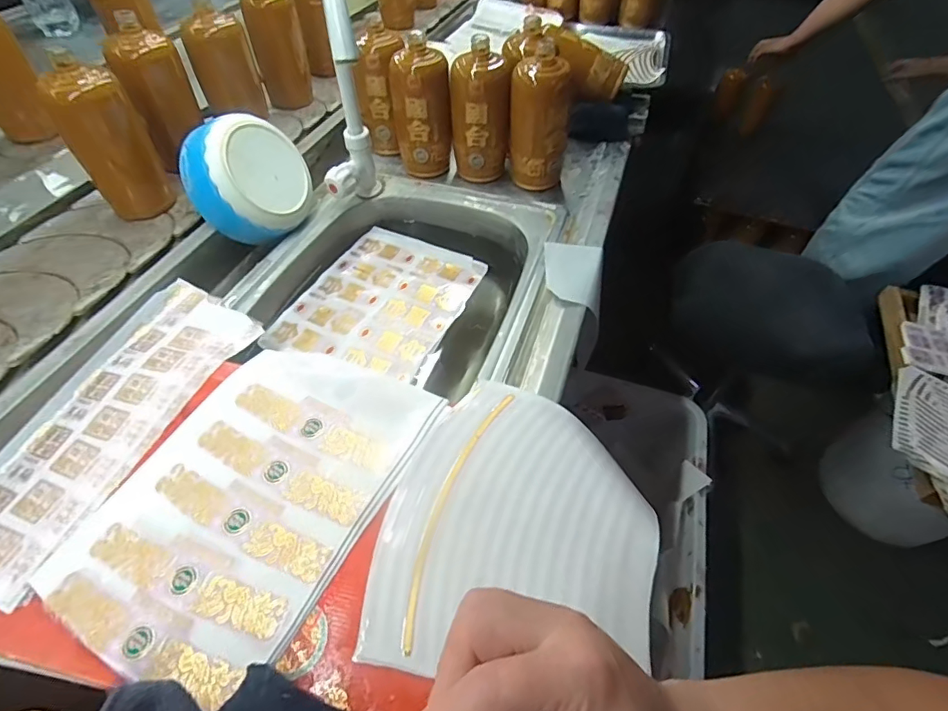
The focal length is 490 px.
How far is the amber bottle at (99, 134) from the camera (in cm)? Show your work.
Edge pixels: (53, 50), (155, 217)
Physical size ≈ 23.9 cm
Size in the image = sqrt((155 - 53)^2 + (217 - 50)^2) = 196 px
Depth = focal length * physical size / size in the image = 490 * 23.9 / 196 = 59.8 cm
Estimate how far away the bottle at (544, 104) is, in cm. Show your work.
Edge pixels: (542, 38), (539, 191)
Physical size ≈ 21.4 cm
Size in the image = sqrt((542 - 539)^2 + (191 - 38)^2) = 153 px
Depth = focal length * physical size / size in the image = 490 * 21.4 / 153 = 68.5 cm
